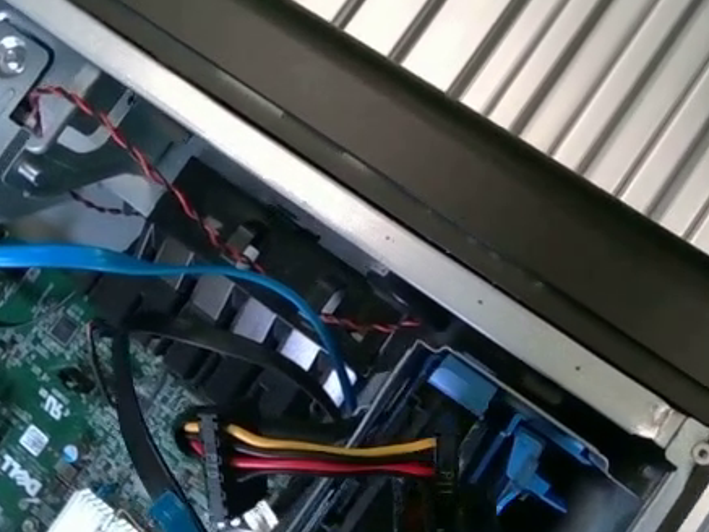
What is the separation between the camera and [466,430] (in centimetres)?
16.8

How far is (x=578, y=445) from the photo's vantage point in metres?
0.179

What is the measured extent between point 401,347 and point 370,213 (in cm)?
7.5

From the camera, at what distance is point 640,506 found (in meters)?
0.148

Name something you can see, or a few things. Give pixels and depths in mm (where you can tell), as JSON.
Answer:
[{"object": "blue data cable", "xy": [167, 265]}, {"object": "blue bracket", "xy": [523, 459], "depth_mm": 178}, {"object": "yellow-red-black power cable", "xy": [328, 448]}]

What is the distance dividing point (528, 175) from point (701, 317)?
0.173 ft

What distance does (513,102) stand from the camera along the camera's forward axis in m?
0.336

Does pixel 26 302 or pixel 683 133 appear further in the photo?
pixel 26 302

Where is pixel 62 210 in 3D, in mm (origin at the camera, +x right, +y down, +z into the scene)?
(-159, -30, 355)

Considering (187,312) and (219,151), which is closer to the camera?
(219,151)

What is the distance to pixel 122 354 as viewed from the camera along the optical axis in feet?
0.568

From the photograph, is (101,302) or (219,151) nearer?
(219,151)

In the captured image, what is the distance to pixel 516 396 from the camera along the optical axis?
0.538 ft

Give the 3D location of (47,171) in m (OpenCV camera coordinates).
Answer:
(-0.095, -0.029, 0.202)

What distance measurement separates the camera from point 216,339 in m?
0.203

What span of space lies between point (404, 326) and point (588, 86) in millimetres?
190

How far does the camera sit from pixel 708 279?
0.483ft

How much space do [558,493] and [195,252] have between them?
0.497 feet
